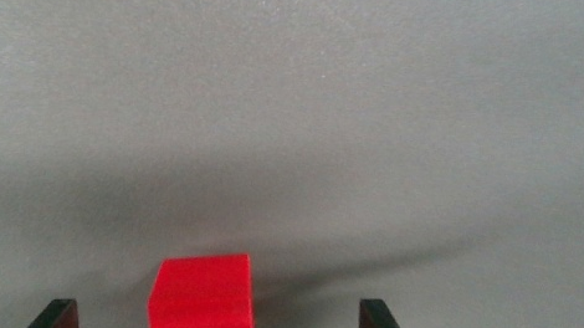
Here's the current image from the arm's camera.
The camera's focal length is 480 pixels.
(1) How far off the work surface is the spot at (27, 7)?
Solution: approx. 0.0 cm
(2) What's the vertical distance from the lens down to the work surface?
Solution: approx. 18.3 cm
